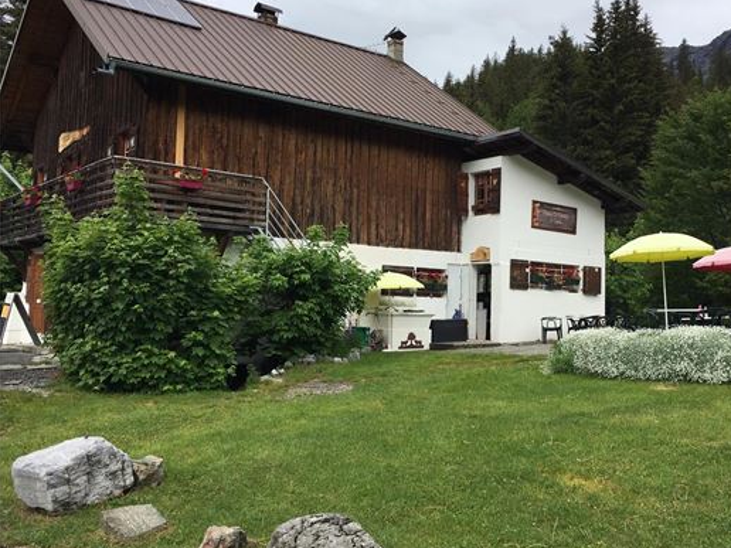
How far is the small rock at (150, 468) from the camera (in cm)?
607.0
